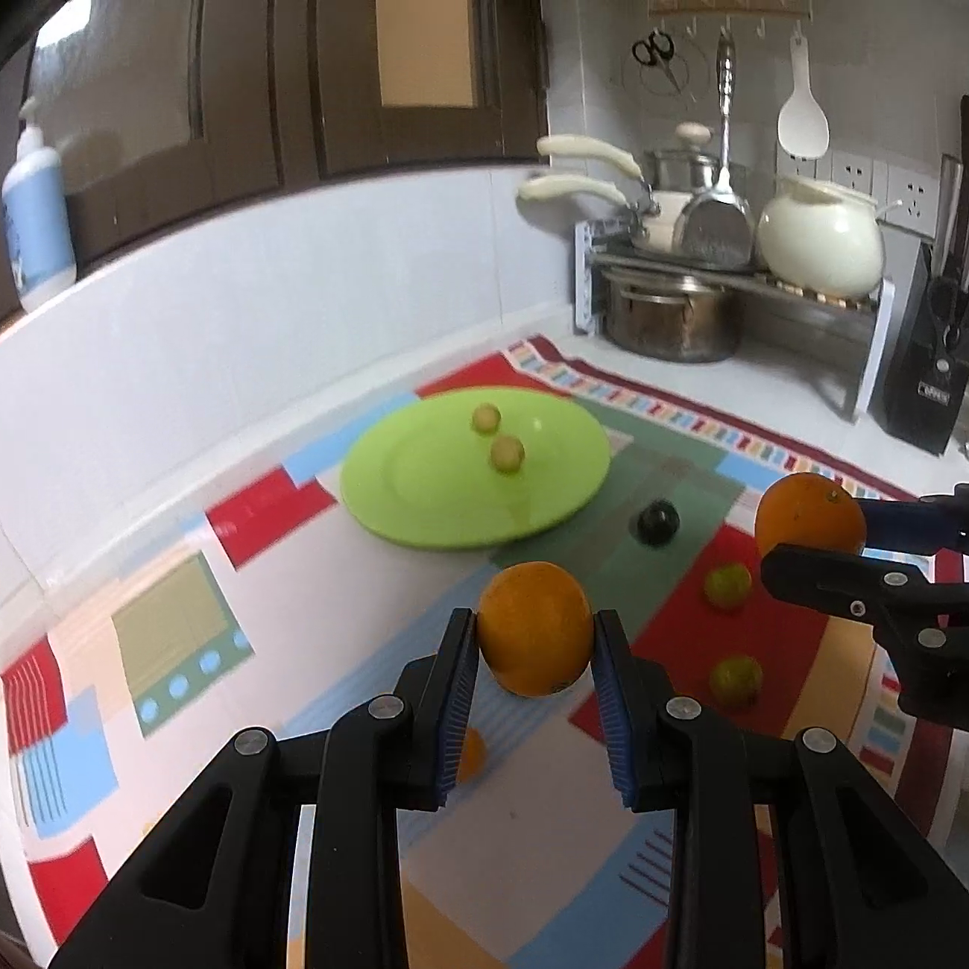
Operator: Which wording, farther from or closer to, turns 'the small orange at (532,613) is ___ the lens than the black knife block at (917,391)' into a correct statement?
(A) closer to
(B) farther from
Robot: A
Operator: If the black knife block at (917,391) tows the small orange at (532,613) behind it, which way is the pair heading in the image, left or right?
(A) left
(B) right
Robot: B
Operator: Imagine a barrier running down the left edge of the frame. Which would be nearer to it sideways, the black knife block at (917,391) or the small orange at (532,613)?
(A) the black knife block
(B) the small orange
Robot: B
